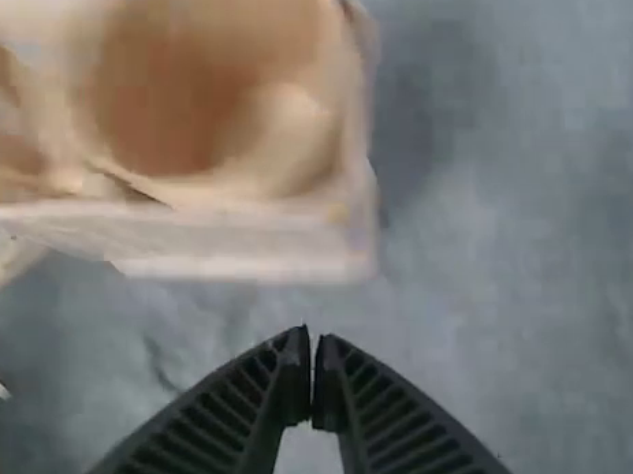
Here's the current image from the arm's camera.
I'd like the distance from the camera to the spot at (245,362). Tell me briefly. The z-distance from the camera to the spot at (245,362) is 0.113m.
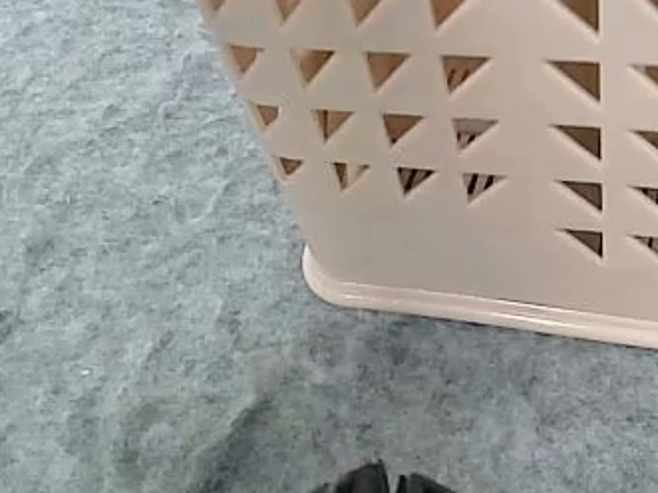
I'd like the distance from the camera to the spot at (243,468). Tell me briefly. The z-distance from the camera to the spot at (243,468) is 0.212m.
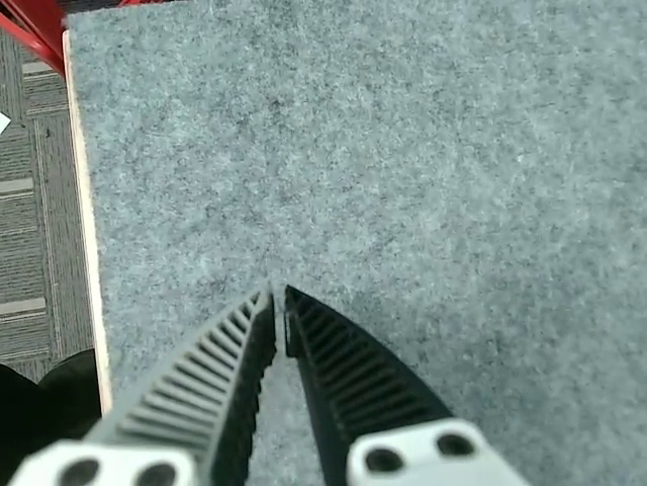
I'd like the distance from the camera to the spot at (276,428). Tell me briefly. The z-distance from the camera to the spot at (276,428) is 0.181m.
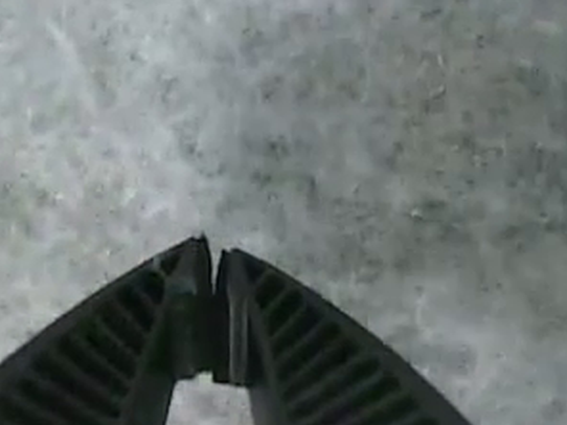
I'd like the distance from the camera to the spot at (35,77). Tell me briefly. The z-distance from the camera to the spot at (35,77) is 0.131m.
